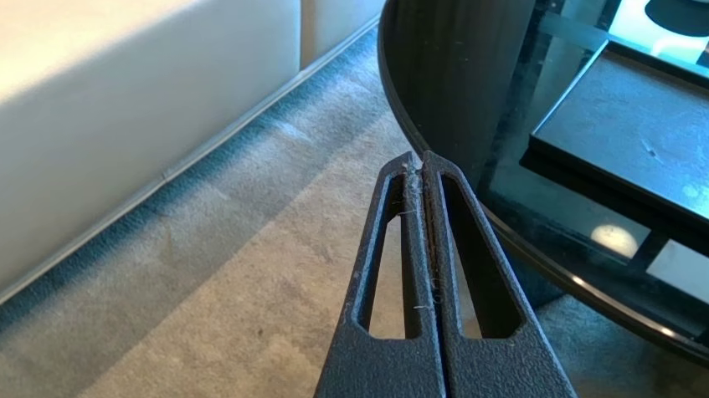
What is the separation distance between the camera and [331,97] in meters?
1.320

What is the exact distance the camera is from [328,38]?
1.175 metres

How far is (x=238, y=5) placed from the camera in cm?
88.9

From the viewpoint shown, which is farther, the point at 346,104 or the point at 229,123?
the point at 346,104

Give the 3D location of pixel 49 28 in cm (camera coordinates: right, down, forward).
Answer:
(-38.5, -21.6, 70.7)

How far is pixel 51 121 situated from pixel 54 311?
14.52 inches

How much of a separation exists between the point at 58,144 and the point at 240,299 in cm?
37.5

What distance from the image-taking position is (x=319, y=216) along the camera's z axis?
1.067m

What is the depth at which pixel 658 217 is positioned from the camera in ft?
1.667

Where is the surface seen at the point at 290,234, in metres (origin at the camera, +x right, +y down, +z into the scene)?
(-0.117, 0.068, 1.032)

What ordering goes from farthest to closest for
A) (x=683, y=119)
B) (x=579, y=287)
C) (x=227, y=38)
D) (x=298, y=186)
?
(x=298, y=186) > (x=227, y=38) > (x=683, y=119) > (x=579, y=287)

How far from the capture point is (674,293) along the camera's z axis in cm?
45.2

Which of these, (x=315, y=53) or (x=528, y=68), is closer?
(x=528, y=68)

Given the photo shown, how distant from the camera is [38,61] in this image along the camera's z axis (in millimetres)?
666

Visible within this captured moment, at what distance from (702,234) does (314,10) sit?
0.814 meters

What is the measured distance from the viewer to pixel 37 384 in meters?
0.826

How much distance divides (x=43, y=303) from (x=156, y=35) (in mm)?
487

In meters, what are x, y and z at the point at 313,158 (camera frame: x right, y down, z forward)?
(-0.086, -0.085, 1.175)

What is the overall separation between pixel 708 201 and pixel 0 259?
2.764 ft

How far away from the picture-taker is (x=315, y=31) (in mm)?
1121

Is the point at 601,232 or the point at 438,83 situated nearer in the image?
the point at 601,232

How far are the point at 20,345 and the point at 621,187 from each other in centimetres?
88.4

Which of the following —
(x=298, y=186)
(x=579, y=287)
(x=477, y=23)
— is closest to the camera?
(x=579, y=287)
